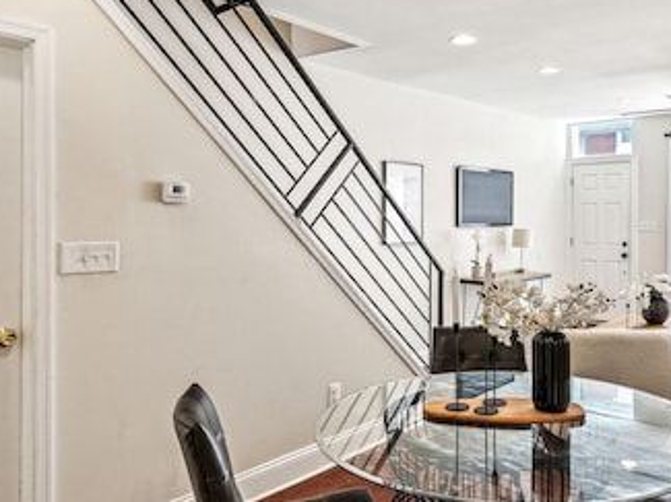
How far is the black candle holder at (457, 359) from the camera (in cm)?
266.0
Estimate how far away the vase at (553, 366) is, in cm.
222.3
